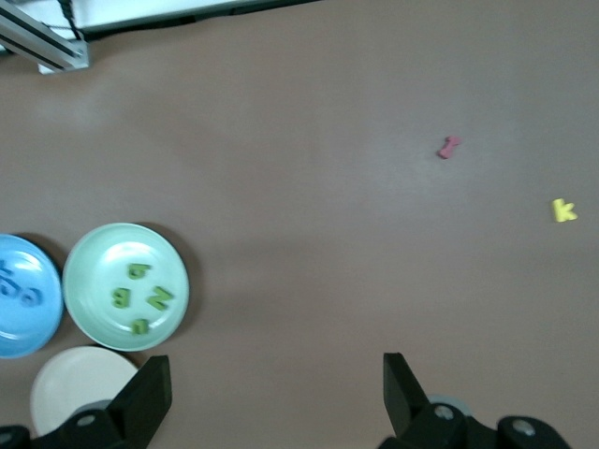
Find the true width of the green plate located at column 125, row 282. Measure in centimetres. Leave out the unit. 20.0
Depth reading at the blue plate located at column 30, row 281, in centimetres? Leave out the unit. 58.5
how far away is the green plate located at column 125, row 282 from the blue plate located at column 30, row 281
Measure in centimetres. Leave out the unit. 16.4
